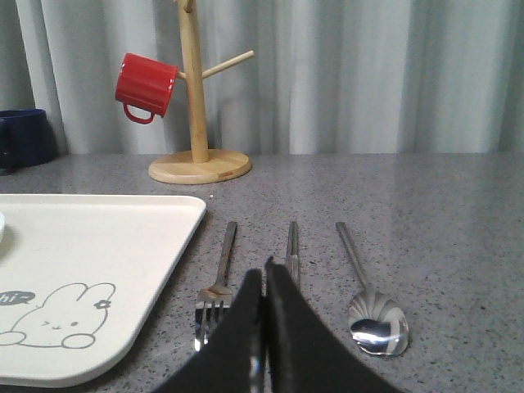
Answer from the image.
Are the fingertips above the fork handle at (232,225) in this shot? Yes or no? No.
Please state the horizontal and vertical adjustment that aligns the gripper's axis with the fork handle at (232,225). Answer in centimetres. Left: 3.3 centimetres / down: 11.0 centimetres.
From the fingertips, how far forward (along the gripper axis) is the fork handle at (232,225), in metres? 0.272 metres.
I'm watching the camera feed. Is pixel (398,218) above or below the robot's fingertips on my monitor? Above.
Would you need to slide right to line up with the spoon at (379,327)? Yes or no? Yes.
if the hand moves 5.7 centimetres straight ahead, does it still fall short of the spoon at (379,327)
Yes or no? Yes.
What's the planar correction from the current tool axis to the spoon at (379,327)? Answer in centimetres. Right: 7.1 centimetres / down: 9.9 centimetres.
